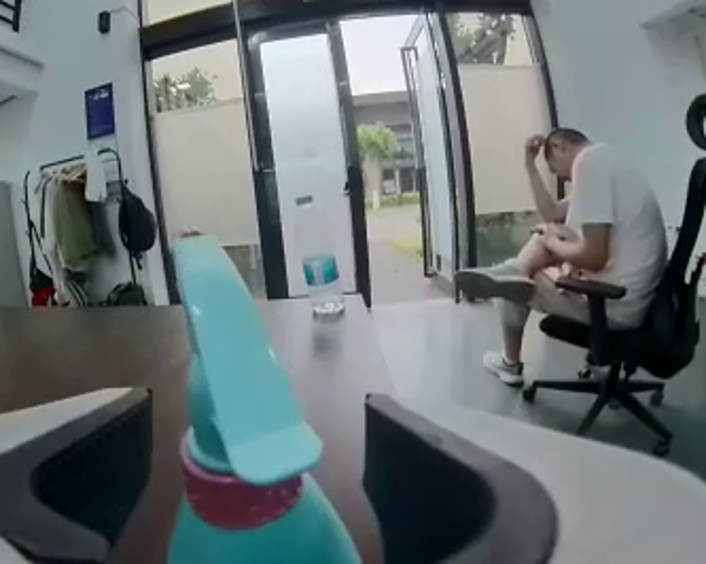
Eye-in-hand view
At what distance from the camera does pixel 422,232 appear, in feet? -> 10.3 ft
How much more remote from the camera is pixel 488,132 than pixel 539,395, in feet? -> 3.2 ft
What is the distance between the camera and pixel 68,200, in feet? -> 5.1 ft
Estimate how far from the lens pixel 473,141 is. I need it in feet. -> 8.1 ft
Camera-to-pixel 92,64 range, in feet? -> 5.4 ft
